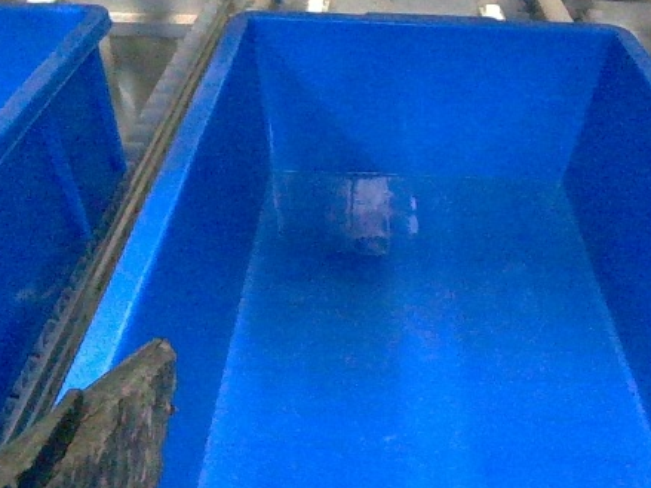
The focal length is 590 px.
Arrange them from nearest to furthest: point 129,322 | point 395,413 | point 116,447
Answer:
point 116,447, point 129,322, point 395,413

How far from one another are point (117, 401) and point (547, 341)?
0.44m

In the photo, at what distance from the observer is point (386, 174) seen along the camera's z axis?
64.8 centimetres

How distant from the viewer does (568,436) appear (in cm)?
40.3

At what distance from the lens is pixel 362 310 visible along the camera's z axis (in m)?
0.50

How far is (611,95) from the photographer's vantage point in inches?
20.71

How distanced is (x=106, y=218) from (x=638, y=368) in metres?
0.45

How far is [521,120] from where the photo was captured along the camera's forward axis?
59.5 centimetres

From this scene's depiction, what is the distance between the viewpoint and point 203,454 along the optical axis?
0.40 metres

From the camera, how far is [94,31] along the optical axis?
0.51m

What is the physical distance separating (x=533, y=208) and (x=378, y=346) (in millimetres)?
248

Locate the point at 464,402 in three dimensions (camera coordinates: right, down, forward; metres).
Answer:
(0.102, 0.116, 0.429)

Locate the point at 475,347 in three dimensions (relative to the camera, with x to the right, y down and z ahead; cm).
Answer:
(11.9, 8.2, 46.5)

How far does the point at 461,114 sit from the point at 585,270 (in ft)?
0.65

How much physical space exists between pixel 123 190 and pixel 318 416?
287mm

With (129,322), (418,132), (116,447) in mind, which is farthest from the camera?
(418,132)

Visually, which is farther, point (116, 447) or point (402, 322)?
point (402, 322)

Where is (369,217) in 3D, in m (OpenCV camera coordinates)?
(0.045, -0.027, 0.594)

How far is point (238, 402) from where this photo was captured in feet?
1.42

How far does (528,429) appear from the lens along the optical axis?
40.9 centimetres

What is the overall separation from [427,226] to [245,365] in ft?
0.76

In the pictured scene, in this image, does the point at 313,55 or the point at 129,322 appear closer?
the point at 129,322
